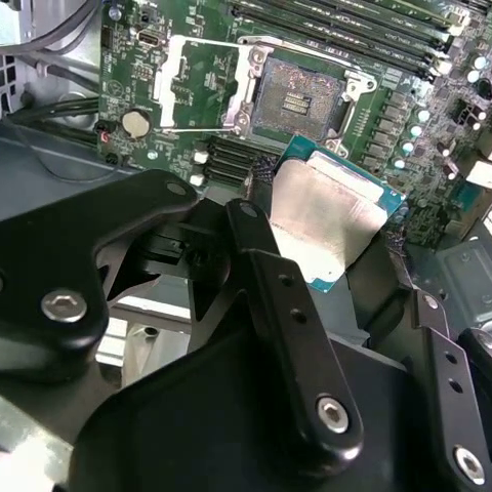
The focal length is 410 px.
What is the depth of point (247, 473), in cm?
5.8
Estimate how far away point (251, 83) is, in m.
0.288
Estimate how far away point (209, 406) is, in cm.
6.4
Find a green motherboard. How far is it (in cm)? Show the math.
Position in the image: (211, 82)
Edge pixels: (98, 123), (487, 123)
Apparent size = 487 - 98 = 389 px
Physical size: about 29.4 cm
Distance from the camera = focal length * physical size / apparent size = 410 * 29.4 / 389 = 31.0 cm
